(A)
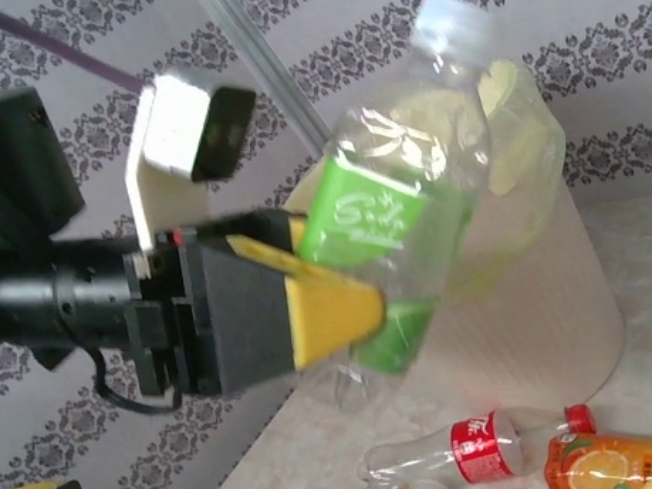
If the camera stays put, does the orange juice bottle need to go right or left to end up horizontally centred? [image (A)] Left.
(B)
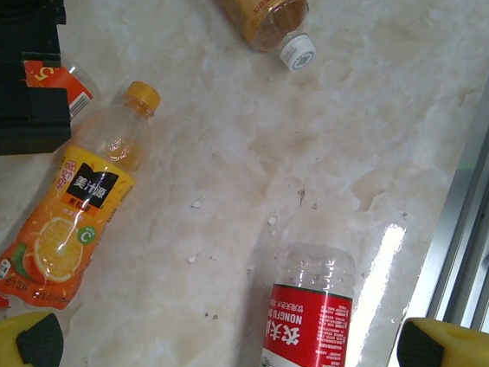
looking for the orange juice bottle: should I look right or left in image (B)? Left.
